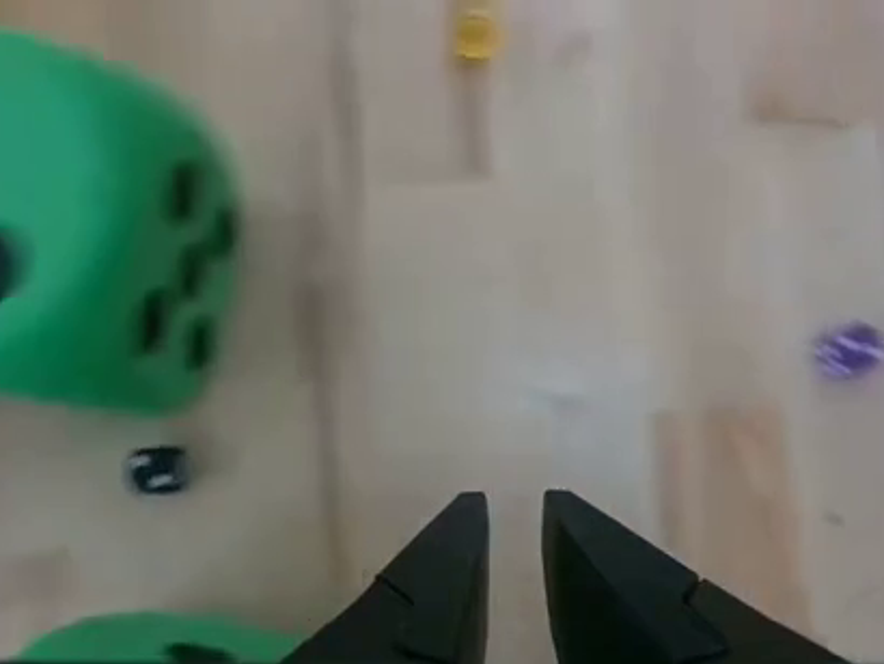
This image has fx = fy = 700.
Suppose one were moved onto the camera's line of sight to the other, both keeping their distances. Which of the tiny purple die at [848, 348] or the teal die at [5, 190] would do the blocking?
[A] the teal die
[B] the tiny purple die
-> A
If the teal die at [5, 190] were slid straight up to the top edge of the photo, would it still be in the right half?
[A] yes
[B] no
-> B
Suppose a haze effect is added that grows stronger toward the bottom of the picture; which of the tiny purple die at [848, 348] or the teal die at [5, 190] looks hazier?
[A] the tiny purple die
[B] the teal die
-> A
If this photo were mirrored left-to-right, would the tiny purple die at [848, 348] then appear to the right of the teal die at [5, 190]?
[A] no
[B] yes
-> A
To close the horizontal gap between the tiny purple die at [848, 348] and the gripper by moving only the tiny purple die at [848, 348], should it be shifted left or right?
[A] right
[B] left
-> B
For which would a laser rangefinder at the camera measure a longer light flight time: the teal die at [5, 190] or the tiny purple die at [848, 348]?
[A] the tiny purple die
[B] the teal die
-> A
